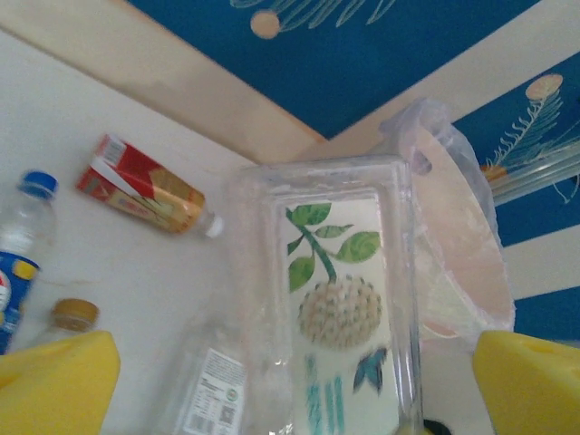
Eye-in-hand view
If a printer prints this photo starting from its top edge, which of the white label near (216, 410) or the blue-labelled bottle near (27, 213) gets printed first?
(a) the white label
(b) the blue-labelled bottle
(b) the blue-labelled bottle
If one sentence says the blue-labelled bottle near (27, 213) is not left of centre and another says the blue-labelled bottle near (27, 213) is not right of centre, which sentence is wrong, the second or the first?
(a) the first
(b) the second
(a) the first
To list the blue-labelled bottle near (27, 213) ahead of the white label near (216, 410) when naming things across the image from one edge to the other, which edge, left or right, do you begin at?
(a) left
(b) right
(a) left
